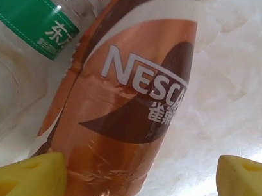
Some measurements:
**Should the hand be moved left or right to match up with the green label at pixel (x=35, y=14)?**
left

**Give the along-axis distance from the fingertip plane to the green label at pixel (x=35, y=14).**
27 millimetres

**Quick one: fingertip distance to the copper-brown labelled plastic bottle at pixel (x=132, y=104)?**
23 millimetres

